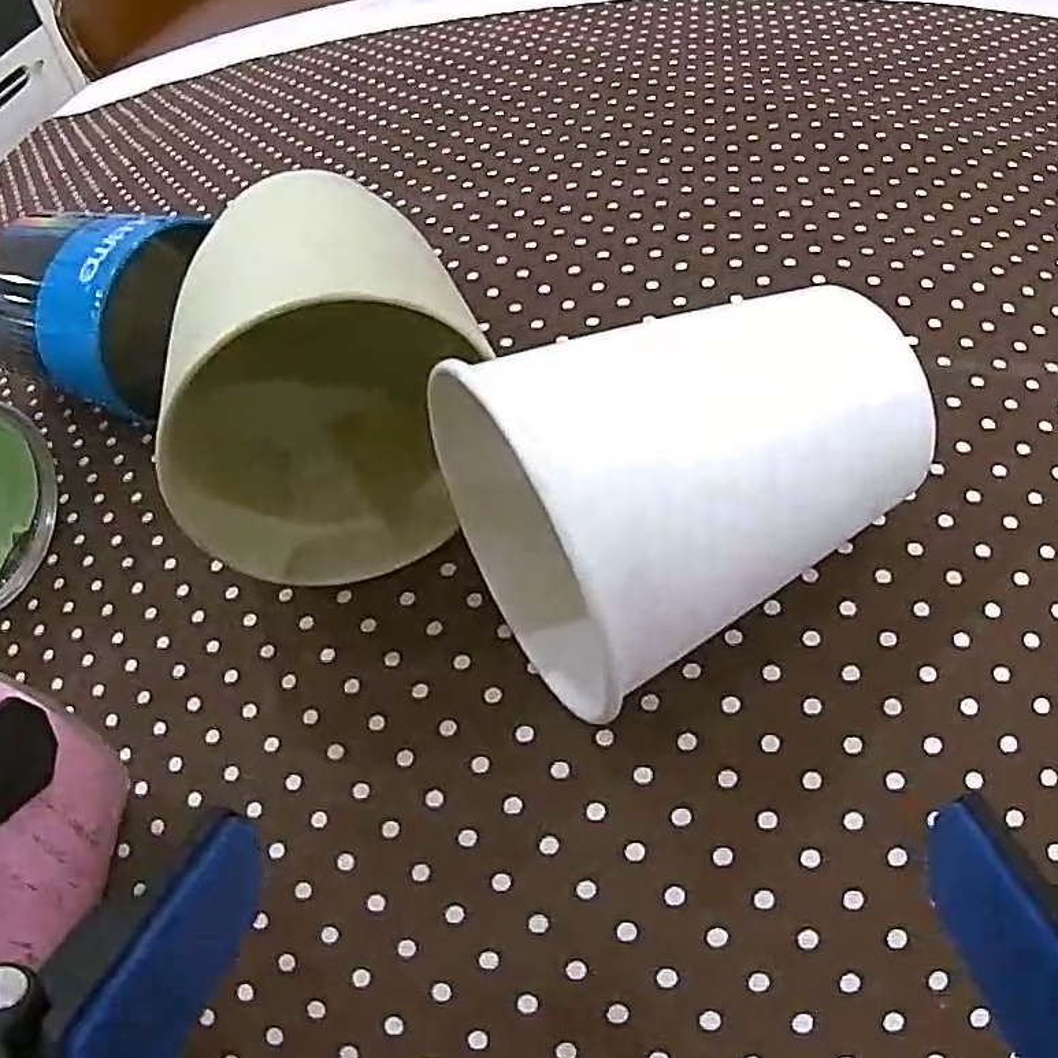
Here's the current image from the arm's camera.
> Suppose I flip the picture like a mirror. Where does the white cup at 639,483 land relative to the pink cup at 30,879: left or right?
left
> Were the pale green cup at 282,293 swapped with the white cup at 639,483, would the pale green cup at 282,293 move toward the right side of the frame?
yes
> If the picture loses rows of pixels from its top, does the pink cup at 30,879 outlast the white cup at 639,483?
yes
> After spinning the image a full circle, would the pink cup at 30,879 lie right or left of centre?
left
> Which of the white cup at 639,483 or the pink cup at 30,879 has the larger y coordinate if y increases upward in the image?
the white cup
